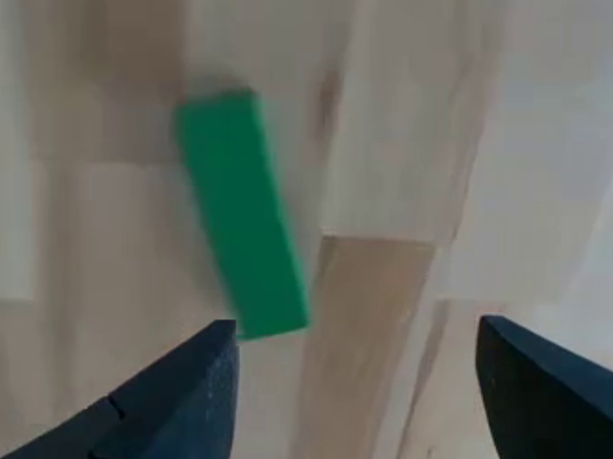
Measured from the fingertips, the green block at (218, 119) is 7.8 centimeters away.
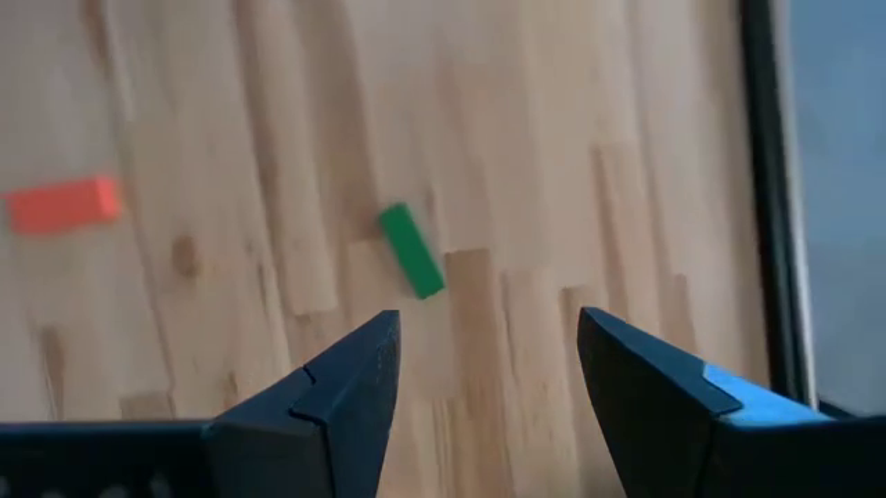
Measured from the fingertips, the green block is 24.2 centimeters away.
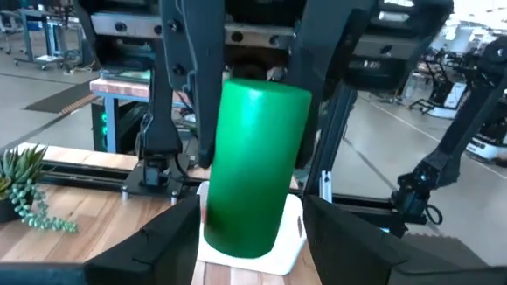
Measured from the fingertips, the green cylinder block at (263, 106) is 4.2 centimeters away.
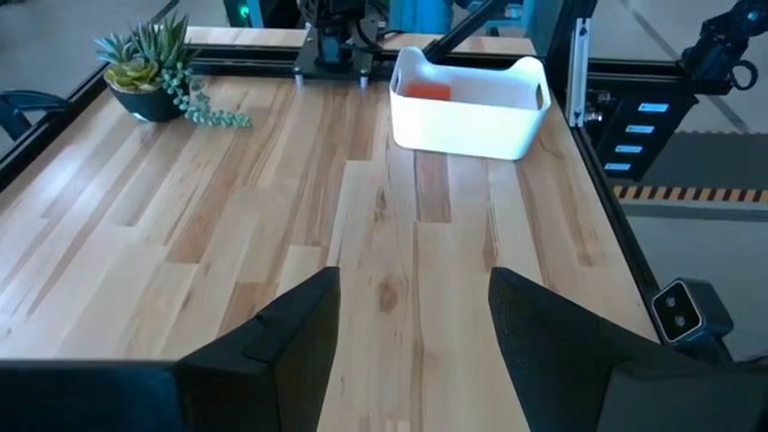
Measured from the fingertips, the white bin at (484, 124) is 40.5 centimeters away.
